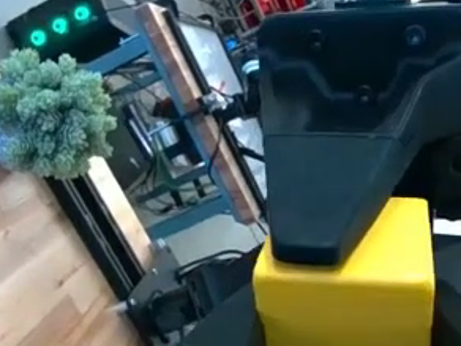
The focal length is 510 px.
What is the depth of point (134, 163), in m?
2.636
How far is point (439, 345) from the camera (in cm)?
8.5
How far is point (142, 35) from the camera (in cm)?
161.8
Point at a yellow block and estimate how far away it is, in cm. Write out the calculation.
Pixel: (346, 312)
Endpoints: (254, 302), (433, 302)
Span in pixels = 433 − 254 = 179 px
True span ≈ 3.0 cm
Depth = focal length × true span / span in pixels = 510 × 3.0 / 179 = 8.5 cm
